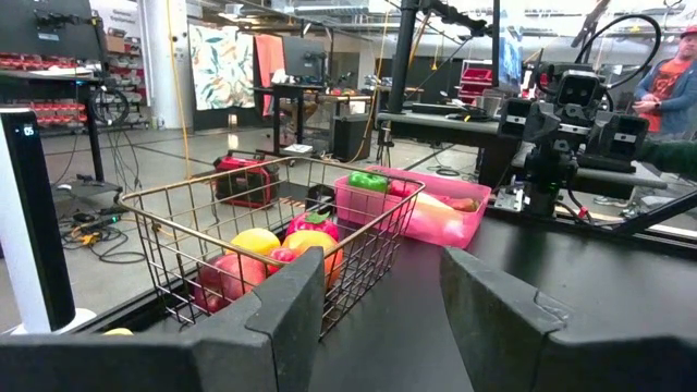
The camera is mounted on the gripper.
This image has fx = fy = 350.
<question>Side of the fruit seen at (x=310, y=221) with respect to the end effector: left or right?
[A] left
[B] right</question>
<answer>[A]</answer>
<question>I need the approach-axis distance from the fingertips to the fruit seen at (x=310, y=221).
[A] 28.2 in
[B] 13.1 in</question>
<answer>[B]</answer>
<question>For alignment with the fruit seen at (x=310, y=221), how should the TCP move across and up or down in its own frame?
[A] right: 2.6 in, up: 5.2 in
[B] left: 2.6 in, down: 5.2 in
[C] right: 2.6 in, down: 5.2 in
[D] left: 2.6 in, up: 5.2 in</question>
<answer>[B]</answer>
